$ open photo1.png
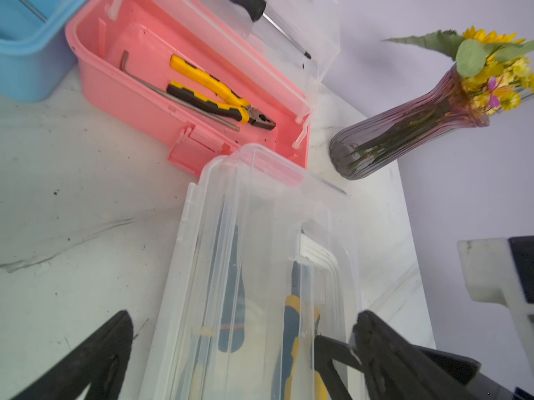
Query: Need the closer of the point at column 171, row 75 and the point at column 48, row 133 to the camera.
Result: the point at column 48, row 133
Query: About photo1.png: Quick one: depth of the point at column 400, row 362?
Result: 7.7 centimetres
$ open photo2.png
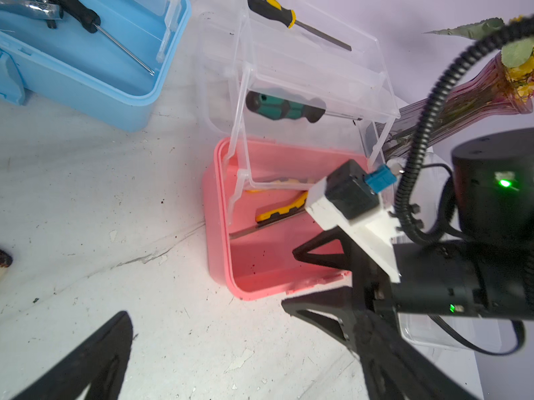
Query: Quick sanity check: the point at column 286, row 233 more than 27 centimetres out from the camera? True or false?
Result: true
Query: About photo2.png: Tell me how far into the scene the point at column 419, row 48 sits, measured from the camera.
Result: 53.6 centimetres
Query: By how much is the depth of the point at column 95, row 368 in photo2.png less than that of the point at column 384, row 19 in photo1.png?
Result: 38.5 centimetres
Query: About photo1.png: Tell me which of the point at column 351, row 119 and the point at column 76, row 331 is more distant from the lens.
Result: the point at column 351, row 119
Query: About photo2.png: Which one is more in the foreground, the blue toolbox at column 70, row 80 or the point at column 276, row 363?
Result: the blue toolbox at column 70, row 80
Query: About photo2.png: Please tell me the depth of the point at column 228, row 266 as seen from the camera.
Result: 20.8 centimetres
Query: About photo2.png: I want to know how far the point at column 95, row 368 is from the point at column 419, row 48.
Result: 71.9 centimetres
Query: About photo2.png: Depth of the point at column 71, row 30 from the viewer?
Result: 23.7 centimetres
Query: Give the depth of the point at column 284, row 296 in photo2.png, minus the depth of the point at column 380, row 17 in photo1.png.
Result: -13.2 centimetres
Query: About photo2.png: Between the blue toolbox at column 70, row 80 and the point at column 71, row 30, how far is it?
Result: 11.6 centimetres
